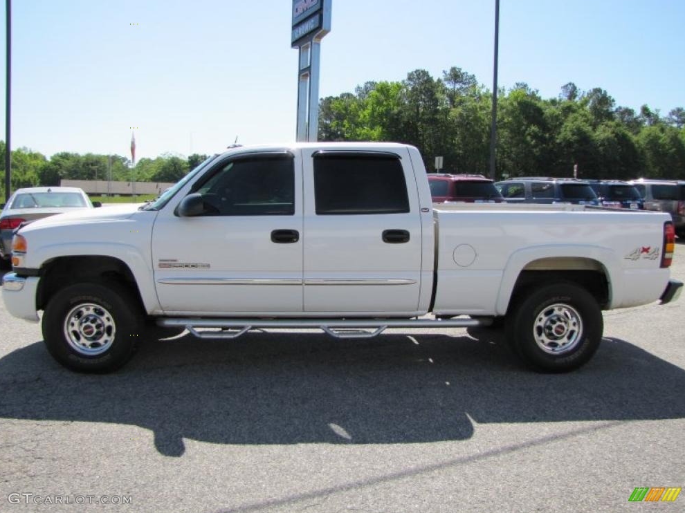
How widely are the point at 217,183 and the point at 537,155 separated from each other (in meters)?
61.2

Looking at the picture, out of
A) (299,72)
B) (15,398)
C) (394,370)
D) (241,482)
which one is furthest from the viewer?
(299,72)

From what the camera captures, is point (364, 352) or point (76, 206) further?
point (76, 206)

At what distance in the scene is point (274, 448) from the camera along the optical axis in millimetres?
3767

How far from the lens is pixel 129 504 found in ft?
10.1

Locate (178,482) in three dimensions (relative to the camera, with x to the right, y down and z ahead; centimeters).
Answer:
(-96, 132, 332)

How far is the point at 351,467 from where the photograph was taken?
3516 millimetres

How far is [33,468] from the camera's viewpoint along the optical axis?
137 inches

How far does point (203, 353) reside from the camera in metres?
5.84

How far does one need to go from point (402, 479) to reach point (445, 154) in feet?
186

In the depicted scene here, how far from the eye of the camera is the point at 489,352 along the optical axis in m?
6.06

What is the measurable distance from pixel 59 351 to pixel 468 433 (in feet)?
11.7

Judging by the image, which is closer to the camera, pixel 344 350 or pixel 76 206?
pixel 344 350

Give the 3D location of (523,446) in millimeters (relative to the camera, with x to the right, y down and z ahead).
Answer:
(1218, 1279, 3823)

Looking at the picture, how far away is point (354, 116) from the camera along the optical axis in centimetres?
7742

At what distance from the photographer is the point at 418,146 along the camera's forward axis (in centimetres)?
5744

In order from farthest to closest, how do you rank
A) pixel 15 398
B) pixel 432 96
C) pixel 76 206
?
pixel 432 96 > pixel 76 206 > pixel 15 398

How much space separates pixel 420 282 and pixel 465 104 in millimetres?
58657

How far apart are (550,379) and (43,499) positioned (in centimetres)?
409

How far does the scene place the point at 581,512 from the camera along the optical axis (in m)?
3.04

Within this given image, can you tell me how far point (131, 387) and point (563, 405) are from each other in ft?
11.7

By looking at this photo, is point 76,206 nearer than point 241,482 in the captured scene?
No

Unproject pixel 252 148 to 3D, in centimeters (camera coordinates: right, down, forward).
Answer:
(-82, -99, 519)
